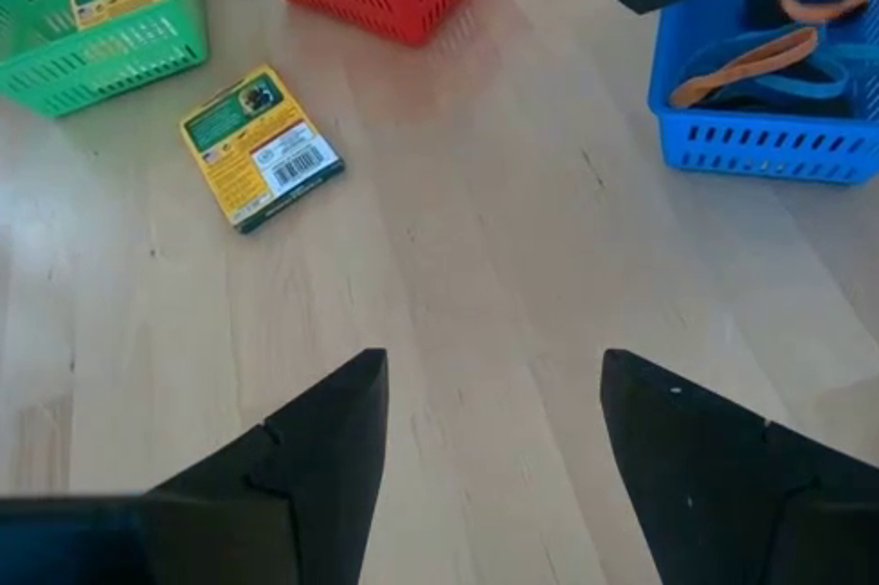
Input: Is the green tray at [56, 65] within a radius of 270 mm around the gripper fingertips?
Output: Nope.
